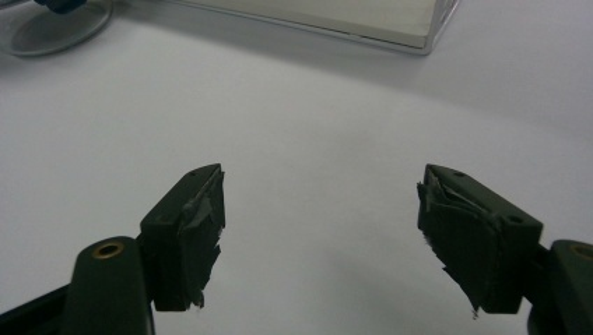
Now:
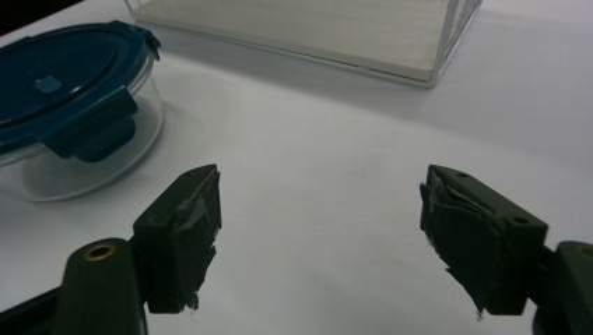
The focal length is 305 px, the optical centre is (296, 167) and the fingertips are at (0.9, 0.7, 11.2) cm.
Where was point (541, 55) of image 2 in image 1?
[545, 17]
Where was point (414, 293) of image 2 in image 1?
[409, 273]
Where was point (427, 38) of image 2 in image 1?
[422, 1]
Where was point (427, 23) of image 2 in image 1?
out of view
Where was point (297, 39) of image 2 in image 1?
[283, 5]
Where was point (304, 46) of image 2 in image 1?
[291, 13]
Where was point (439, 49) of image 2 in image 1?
[435, 12]
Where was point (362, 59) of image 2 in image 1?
[353, 25]
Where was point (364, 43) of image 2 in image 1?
[355, 8]
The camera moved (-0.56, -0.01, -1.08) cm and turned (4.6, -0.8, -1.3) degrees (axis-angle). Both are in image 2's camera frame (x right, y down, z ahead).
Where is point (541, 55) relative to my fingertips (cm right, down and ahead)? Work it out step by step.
Match in image 1: (545, 17)
Lens distortion: small
Without the rotation = (545, 17) rotated by (-4.6, 0.8, 1.3) degrees = (546, 50)
Disparity in x = 546 - 541 = 5 px, too small to triangulate
Depth by eye ≈ 25.8 cm
Right of the camera ≈ 21.0 cm
Down from the camera ≈ -9.6 cm
From the fingertips = (right, down, depth) - fingertips = (21.0, -9.6, 25.8) - (0.9, 0.7, 11.2) = (20.1, -10.3, 14.6) cm
If I closed now, would that point be between the fingertips? no
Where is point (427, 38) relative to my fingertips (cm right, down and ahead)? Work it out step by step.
Match in image 1: (422, 1)
Lens distortion: small
Without the rotation = (422, 1) rotated by (-4.6, 0.8, 1.3) degrees = (425, 33)
Disparity in y = 33 - 38 = -5 px, too small to triangulate
Depth by eye ≈ 26.7 cm
Right of the camera ≈ 11.6 cm
Down from the camera ≈ -11.4 cm
From the fingertips = (right, down, depth) - fingertips = (11.6, -11.4, 26.7) - (0.9, 0.7, 11.2) = (10.7, -12.1, 15.5) cm
If I closed now, would that point be between the fingertips? no
